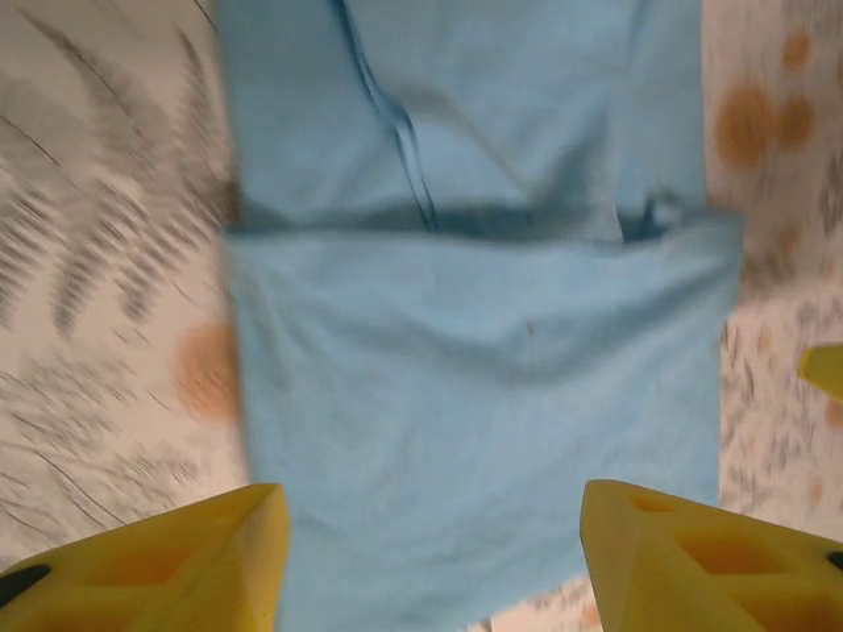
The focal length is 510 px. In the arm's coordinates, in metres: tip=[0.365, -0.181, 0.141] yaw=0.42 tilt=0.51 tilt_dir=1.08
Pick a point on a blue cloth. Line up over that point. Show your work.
Blue cloth: pixel (481, 299)
Where the gripper would land: (308, 361)
Error right in the image ≈ 0.078 m
Error up in the image ≈ 0.021 m
Image right, in the arm's axes = (cos(yaw), sin(yaw)) = (cos(0.42), sin(0.42)) = (0.913, 0.408)
Image up, in the arm's axes = (-sin(yaw), cos(yaw)) = (-0.408, 0.913)
Move = error right · image right + error up · image up = 0.078 · (0.913, 0.408) + 0.021 · (-0.408, 0.913) = (0.063, 0.051) m
New position = tip + move = (0.365, -0.181) + (0.063, 0.051) = (0.428, -0.130) m
Length of the move = √(0.063² + 0.051²) = 0.081 m
Lined up before moving (within 0.02 m)? 0.081 ≥ 0.02, so no
